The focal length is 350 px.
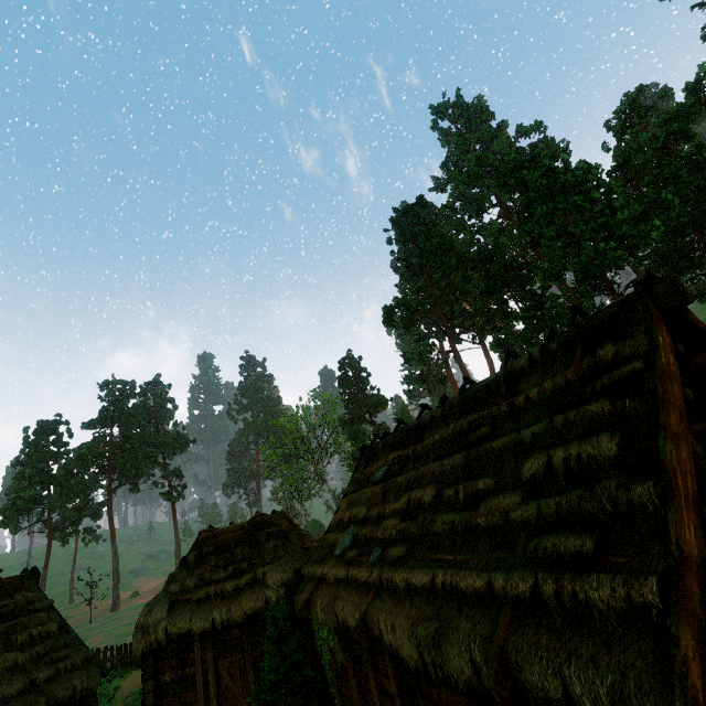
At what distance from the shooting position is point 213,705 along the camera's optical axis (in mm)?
12180

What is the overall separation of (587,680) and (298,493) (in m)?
65.9

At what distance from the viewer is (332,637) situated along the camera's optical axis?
33.8ft

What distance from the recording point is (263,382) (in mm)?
79125

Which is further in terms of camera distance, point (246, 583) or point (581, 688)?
point (246, 583)

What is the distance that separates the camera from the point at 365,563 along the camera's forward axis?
9.18 m

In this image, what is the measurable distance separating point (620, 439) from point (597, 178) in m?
34.2

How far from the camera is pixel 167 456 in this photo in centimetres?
6719

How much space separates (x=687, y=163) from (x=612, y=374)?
118ft

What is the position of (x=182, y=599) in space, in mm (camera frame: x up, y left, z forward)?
(-9358, 6469, 13398)

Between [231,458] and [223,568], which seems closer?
[223,568]

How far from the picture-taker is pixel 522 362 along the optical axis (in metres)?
8.30

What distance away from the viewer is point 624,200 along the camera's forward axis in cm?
2858

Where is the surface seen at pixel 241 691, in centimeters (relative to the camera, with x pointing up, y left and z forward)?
(-1188, 394, 1241)

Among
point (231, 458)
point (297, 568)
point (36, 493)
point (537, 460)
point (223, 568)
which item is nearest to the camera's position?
point (537, 460)

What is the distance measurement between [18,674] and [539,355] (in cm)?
2052

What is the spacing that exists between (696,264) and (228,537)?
125 feet

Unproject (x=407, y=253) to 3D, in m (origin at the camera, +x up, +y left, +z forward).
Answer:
(12.19, -6.67, 43.09)

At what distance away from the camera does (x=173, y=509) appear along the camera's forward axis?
61406 millimetres

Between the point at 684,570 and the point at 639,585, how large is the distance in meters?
0.42

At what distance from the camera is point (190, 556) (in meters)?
14.9

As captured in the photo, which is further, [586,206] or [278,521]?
[586,206]

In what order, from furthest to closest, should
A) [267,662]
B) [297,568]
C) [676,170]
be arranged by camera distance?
1. [676,170]
2. [297,568]
3. [267,662]
